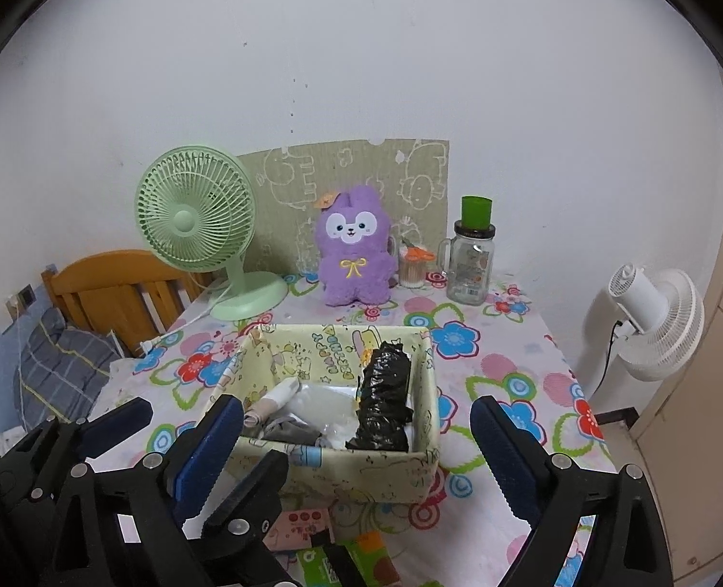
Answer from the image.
From where this photo was taken, how far away is the crumpled black bag seen at (385, 401)?
about 244 millimeters

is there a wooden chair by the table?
yes, there's a wooden chair on the left side of the table.

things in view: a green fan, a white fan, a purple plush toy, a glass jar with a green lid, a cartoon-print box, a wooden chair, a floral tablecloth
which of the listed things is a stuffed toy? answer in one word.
plush

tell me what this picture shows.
a robot gripper's view of a table with a floral cloth, holding an open cartoon-print box, a purple plush toy, a green fan and a glass jar, with a white fan off to the right.

